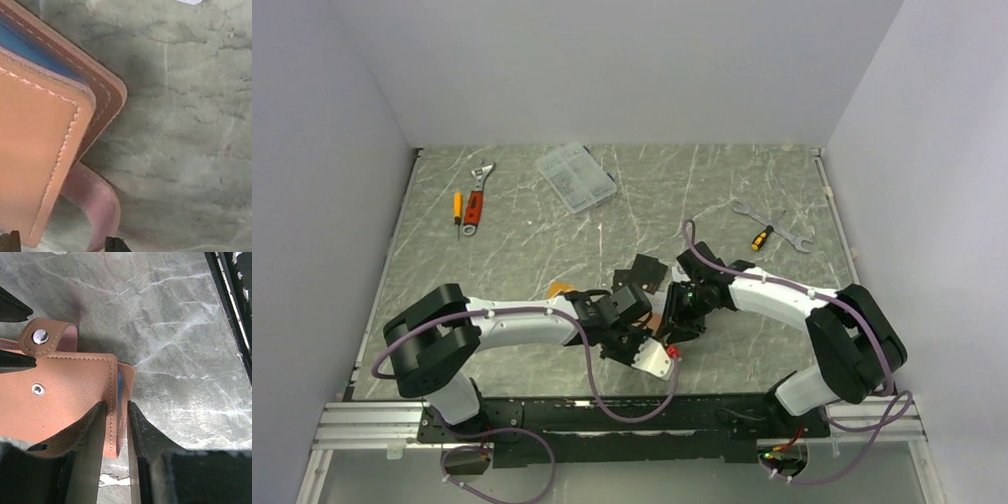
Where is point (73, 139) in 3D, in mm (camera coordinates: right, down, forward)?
(-13, 3, 124)

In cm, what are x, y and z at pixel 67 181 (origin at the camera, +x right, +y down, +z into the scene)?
(-2.0, 1.9, 16.7)

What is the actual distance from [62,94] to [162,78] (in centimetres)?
2.5

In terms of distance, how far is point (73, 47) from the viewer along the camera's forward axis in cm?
12.9

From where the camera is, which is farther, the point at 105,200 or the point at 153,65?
the point at 105,200

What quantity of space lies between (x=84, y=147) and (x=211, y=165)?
3.5 centimetres

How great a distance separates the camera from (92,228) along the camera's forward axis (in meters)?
0.174

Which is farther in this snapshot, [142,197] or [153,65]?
[142,197]

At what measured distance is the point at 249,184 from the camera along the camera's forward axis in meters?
0.136

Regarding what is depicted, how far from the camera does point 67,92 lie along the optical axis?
0.114m

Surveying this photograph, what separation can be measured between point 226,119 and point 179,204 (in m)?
0.040

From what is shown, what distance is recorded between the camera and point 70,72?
126 mm

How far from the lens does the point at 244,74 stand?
0.376 feet

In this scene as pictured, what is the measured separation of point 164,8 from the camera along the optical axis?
11.2 centimetres

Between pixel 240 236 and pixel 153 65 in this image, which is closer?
pixel 153 65

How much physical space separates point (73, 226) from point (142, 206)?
0.133 ft

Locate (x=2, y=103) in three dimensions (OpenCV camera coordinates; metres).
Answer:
(-0.030, -0.006, 0.125)

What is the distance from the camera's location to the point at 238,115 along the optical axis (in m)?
0.123

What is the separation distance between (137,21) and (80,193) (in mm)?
70

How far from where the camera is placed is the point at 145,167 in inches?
5.93

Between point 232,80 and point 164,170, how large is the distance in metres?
0.040
